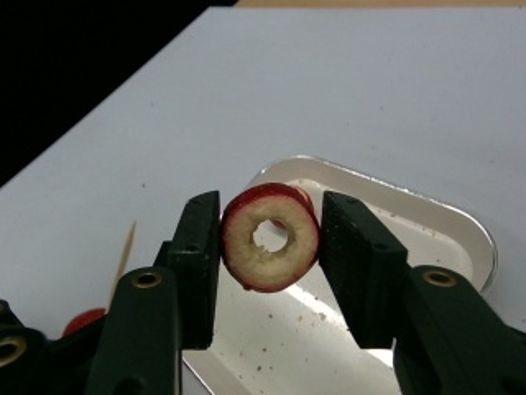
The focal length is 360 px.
**camera to the metal tray distance pls
A rough figure will do. Don't use digits.**
Nineteen centimetres.

**The red-skinned fruit slice seen at column 263, row 270 less wide than 5 centimetres?**
Yep.

**How far is the red-skinned fruit slice seen at column 263, row 270 from where the picture was taken? A rough figure will do. Don't use digits.**
Eight centimetres.

